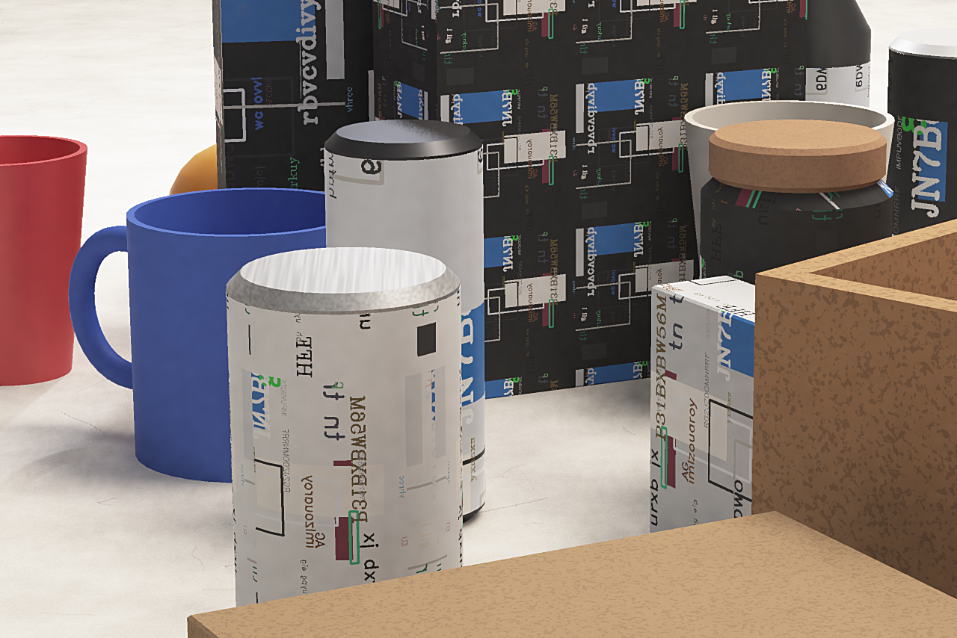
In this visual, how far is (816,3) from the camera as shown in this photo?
1.353 m

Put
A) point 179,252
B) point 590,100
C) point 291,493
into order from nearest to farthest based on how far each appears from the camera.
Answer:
point 291,493
point 179,252
point 590,100

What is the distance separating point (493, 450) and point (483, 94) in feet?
0.463

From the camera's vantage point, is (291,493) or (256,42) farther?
(256,42)

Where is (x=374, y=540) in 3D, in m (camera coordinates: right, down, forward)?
(-0.029, 0.061, 0.771)

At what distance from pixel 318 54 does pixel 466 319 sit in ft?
0.835

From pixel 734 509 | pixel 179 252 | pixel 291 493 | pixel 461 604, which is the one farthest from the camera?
pixel 179 252

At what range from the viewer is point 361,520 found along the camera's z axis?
2.522 ft

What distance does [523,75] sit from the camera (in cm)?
107.9

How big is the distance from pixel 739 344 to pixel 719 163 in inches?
3.57

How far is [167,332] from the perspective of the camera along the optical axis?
99.4 centimetres

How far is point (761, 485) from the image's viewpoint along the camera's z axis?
79.7 cm

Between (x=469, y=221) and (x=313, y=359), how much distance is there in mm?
176

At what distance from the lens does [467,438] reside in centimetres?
94.0

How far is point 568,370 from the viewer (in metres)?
1.116

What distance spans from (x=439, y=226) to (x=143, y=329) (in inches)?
5.67

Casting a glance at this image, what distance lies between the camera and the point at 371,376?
29.90 inches

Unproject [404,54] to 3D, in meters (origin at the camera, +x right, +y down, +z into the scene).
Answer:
(-0.029, -0.104, 1.090)

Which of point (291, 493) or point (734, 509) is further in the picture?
point (734, 509)

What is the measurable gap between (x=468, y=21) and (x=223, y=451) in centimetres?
19.6

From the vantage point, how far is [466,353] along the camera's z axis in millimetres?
932

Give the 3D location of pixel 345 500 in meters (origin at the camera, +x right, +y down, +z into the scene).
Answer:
(-0.037, 0.050, 0.767)

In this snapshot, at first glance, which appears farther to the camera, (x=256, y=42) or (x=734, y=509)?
(x=256, y=42)
